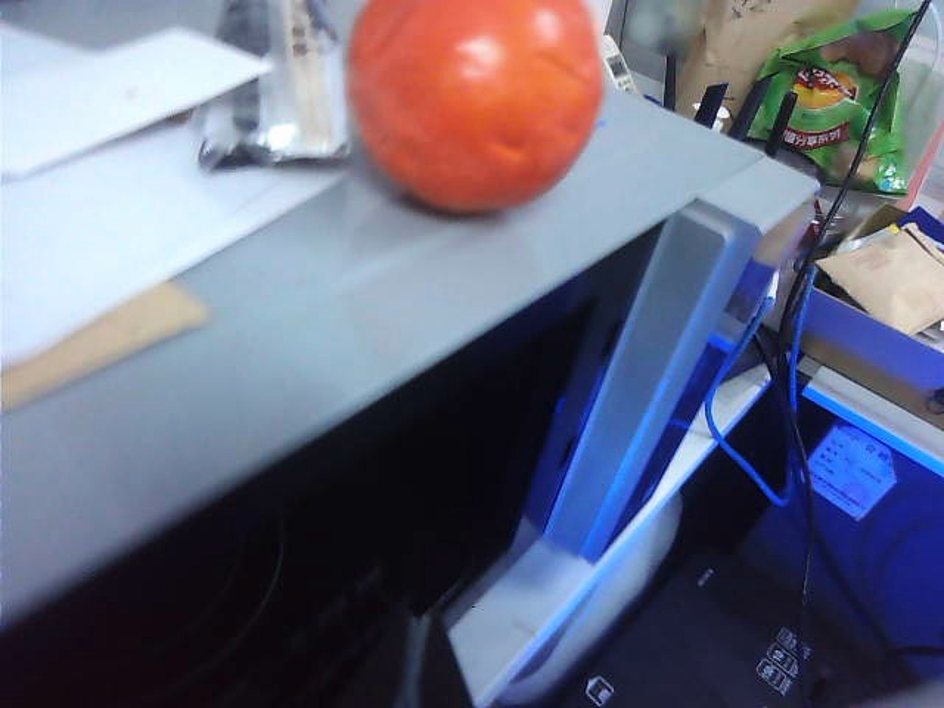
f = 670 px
position of the foil packet wrt camera, x right, y down, z forward, units inches? (-3.1, -4.0, 9.9)
